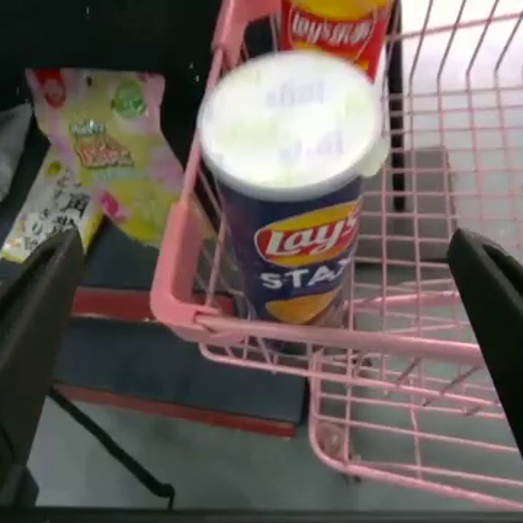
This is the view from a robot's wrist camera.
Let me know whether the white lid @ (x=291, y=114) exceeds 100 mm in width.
No
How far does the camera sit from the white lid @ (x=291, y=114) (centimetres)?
18.3
